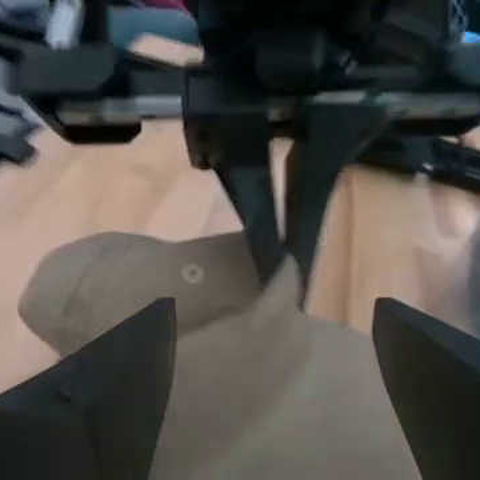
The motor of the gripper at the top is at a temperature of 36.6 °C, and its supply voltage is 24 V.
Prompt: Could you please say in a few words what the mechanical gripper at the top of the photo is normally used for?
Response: Grasping and holding objects

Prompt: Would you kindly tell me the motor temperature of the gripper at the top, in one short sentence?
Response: The motor temperature of the gripper is 36.6 °C.

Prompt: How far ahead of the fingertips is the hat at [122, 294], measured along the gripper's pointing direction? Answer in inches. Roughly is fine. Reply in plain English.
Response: The hat at [122, 294] is 2 in ahead.

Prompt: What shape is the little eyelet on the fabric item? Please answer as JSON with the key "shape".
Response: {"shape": "round"}

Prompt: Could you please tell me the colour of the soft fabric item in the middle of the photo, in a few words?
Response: Greyish brown

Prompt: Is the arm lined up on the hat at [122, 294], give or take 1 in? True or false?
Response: false

